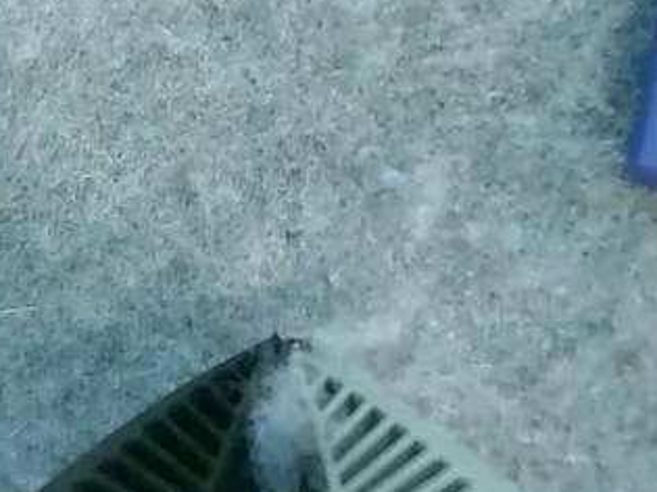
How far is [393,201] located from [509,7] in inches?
1.27

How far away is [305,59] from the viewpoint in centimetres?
13.8

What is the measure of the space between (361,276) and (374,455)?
0.125 feet

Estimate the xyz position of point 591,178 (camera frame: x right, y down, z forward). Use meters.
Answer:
(0.036, -0.009, 0.130)

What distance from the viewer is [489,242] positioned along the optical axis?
13.2 cm

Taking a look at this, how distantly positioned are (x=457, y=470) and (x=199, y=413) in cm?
3.3

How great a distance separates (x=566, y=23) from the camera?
0.434ft

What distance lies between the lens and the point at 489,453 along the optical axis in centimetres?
13.0

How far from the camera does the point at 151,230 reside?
0.14 m

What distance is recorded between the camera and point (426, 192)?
13.4cm

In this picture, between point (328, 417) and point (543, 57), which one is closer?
point (328, 417)

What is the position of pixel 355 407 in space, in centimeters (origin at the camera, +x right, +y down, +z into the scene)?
(0.3, 1.9, 11.2)

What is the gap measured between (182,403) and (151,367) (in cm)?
2.6

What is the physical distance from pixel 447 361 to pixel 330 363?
0.02m

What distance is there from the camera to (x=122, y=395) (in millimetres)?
139

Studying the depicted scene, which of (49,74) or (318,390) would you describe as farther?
(49,74)

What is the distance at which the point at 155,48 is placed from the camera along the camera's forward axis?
0.14 metres

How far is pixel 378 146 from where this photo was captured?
135mm

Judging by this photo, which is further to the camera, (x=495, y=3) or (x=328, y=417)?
(x=495, y=3)

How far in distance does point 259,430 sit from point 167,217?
0.04 metres

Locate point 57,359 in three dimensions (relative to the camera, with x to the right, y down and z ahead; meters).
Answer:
(-0.040, 0.017, 0.141)
